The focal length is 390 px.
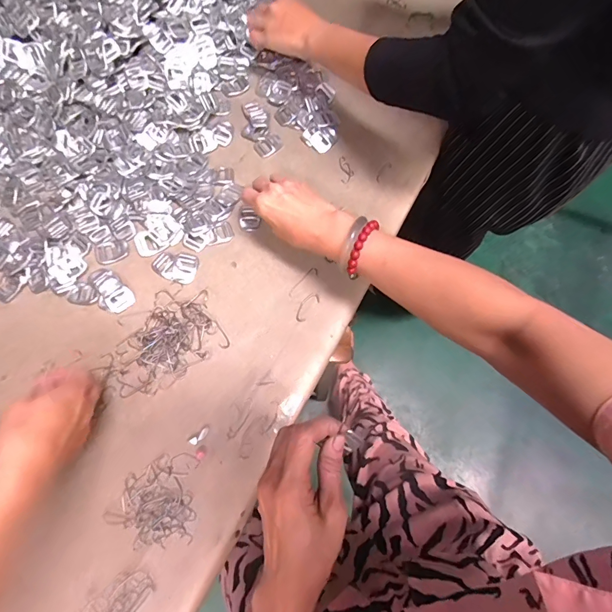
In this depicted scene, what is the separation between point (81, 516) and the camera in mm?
396

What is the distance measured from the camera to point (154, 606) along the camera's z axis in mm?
372

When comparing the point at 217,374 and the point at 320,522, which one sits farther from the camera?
the point at 217,374

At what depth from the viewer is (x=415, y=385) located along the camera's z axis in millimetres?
1202

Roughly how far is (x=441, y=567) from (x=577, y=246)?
53.40 inches

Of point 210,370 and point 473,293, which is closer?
point 473,293

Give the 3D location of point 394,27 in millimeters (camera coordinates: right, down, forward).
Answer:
(148, -464, 649)

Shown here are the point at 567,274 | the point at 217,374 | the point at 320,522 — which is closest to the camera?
the point at 320,522

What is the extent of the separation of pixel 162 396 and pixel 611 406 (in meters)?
0.406

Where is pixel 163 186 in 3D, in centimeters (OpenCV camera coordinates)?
(-18.9, -15.9, 51.4)

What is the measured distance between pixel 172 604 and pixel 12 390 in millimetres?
281

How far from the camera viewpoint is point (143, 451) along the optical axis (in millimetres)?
420

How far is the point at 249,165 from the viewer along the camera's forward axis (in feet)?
1.783

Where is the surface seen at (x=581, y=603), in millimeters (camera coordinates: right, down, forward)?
(160, 173, 226)

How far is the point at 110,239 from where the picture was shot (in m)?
0.497

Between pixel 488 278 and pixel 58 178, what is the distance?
0.540 m

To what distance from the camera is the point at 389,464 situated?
65.2 cm

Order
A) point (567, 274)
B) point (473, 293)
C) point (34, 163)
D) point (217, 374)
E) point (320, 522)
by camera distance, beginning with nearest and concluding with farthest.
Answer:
point (320, 522)
point (473, 293)
point (217, 374)
point (34, 163)
point (567, 274)

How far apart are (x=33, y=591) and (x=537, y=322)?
0.515 meters

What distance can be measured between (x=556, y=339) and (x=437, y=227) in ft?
1.646

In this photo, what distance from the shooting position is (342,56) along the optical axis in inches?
18.98

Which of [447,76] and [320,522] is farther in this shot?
[447,76]

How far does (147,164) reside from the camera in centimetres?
52.4
